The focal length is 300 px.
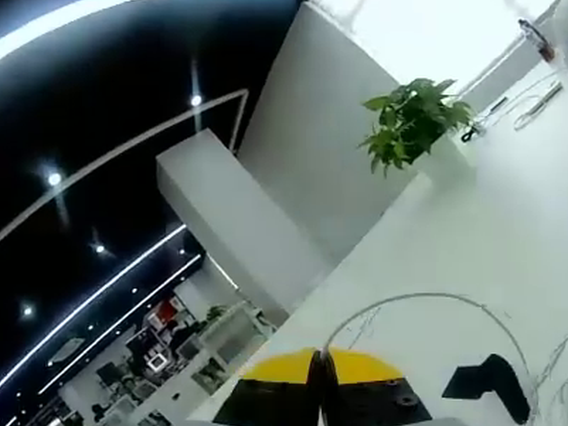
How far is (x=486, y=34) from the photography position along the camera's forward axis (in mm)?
1290

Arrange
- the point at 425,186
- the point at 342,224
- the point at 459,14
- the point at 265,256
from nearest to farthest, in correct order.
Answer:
the point at 425,186, the point at 459,14, the point at 265,256, the point at 342,224

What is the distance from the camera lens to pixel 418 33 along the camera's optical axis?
1614 millimetres

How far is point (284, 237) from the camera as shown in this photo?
2.66m

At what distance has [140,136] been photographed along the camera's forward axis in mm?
2368

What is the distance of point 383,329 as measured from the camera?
1.275 ft

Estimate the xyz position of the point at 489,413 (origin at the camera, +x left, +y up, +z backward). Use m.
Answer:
(-0.133, -0.138, -0.130)

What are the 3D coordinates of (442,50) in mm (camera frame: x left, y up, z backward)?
(-1027, 1092, -1564)

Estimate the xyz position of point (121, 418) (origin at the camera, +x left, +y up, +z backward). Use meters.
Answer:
(1.179, -1.411, -1.482)

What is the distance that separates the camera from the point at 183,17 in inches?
67.57

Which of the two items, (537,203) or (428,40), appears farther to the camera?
(428,40)

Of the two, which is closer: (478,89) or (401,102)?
(401,102)

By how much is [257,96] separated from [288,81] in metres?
0.57

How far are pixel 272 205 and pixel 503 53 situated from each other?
2263 mm

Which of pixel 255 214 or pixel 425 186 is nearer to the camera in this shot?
pixel 425 186

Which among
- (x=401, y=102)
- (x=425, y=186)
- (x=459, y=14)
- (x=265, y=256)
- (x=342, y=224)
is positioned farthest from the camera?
(x=342, y=224)

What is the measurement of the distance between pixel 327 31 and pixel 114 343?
17.118 ft

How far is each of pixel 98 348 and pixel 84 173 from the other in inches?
135.70

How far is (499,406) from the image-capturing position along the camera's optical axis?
5.06 inches

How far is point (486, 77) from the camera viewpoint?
4.568 feet

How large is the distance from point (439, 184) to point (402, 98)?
0.902 feet

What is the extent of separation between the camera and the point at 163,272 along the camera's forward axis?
4.48 m

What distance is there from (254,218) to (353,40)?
1.72 m
